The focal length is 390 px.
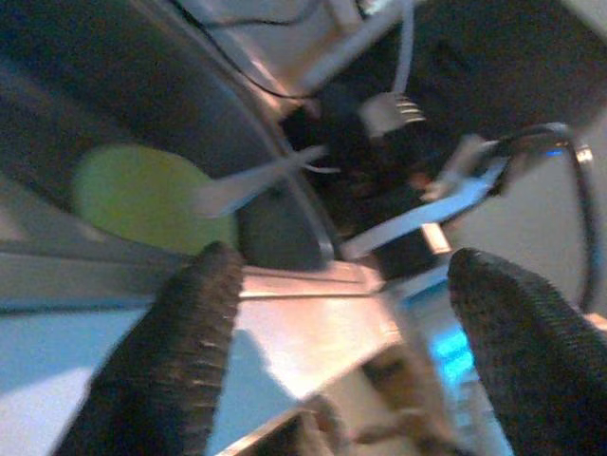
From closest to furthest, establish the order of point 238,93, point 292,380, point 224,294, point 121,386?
point 121,386, point 224,294, point 292,380, point 238,93

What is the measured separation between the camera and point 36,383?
121mm

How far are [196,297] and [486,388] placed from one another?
6.5 cm

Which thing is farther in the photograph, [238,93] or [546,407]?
[238,93]

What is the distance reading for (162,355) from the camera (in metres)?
0.061

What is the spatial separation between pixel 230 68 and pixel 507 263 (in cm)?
54.2

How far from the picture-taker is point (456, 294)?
0.099 m

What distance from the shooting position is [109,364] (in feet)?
0.201

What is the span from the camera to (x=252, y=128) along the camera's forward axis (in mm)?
539

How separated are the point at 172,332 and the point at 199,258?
0.027m

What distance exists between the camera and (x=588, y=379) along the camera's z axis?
0.059 m

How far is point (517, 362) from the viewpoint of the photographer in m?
0.071

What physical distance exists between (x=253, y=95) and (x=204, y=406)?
53.6 cm

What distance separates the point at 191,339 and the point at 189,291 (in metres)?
0.011

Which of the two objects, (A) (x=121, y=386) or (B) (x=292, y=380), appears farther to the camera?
(B) (x=292, y=380)

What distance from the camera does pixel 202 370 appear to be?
67 mm

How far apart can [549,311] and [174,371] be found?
0.066m

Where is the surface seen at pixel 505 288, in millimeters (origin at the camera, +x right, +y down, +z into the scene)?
(41, 11, 78)

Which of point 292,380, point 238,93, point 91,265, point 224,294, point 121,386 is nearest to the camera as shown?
point 121,386

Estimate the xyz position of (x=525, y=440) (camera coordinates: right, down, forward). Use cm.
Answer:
(4.1, 3.8, 7.0)

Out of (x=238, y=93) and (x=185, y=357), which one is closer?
(x=185, y=357)

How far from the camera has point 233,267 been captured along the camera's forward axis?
0.096 metres

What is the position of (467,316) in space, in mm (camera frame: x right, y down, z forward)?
(39, 20, 92)
